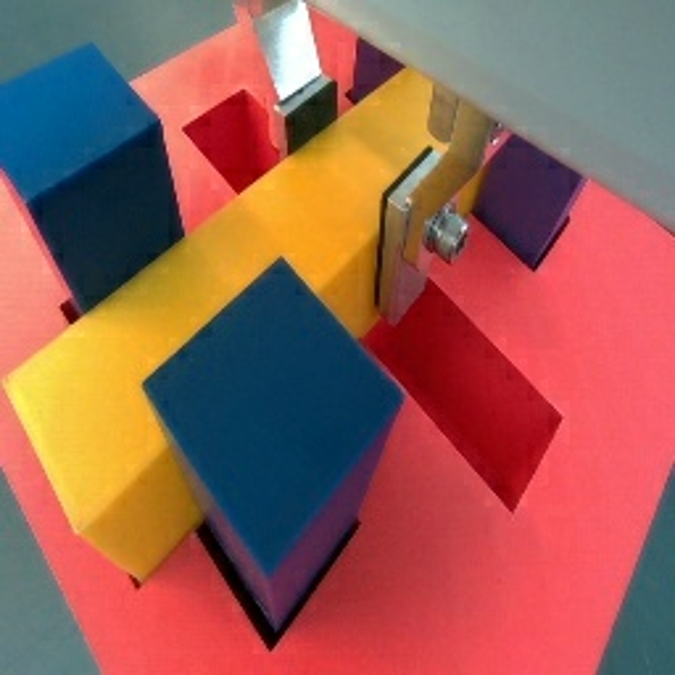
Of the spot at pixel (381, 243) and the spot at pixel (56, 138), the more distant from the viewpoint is the spot at pixel (381, 243).
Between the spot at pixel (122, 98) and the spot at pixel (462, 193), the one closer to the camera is the spot at pixel (122, 98).
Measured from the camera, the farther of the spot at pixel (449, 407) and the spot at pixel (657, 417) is the spot at pixel (449, 407).
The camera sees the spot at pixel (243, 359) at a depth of 2.5 in.
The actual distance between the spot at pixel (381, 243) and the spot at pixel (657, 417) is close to 4.2 in.
